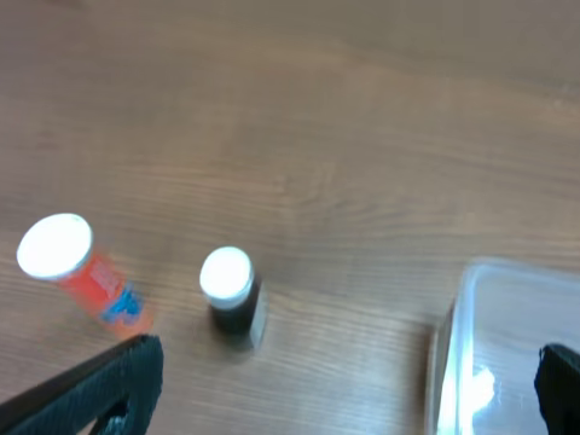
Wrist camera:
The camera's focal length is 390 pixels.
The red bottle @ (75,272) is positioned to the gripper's left.
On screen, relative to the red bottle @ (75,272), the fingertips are lower.
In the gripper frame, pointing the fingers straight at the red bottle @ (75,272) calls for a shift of 15.3 centimetres left and 5.2 centimetres down.
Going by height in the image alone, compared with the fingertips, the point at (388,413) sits lower.
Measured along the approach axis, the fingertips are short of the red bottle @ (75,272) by 11.2 centimetres.
